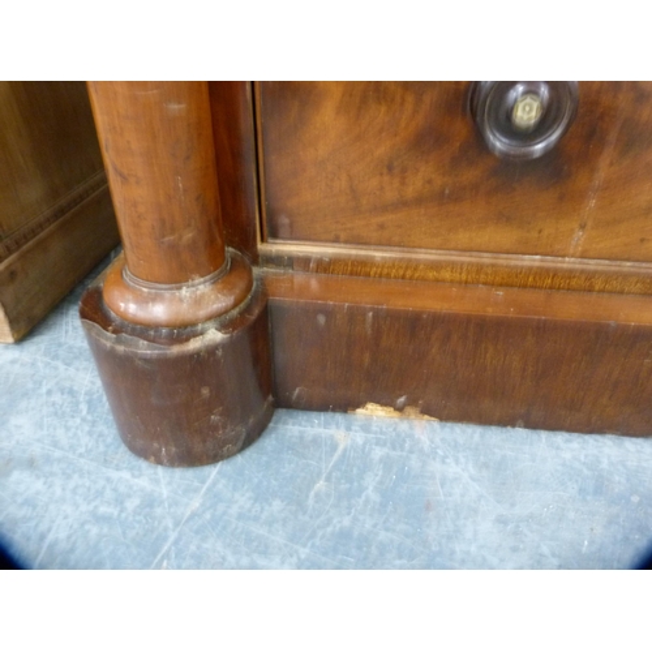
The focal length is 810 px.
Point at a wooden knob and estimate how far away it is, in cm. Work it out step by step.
Pixel: (523, 115)
Opposite edges: (474, 119), (575, 112)
Size in the image = √((575 − 474)² + (119 − 112)²) = 101 px
Actual size ≈ 5.4 cm
Depth = focal length × actual size / size in the image = 810 × 5.4 / 101 = 43.3 cm
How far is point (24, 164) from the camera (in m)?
0.610
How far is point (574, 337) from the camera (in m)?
0.499
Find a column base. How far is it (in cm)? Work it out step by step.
Pixel: (184, 380)
Opposite edges: (93, 354), (273, 407)
Size in the image = √((273 − 93)² + (407 − 354)²) = 188 px
Actual size ≈ 11.3 cm
Depth = focal length × actual size / size in the image = 810 × 11.3 / 188 = 48.7 cm
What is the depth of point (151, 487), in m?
0.512
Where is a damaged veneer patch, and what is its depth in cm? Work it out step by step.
Pixel: (391, 412)
Opposite edges: (350, 410), (437, 419)
Size in the image = √((437 − 350)² + (419 − 410)²) = 87 px
Actual size ≈ 6.0 cm
Depth = focal length × actual size / size in the image = 810 × 6.0 / 87 = 55.9 cm
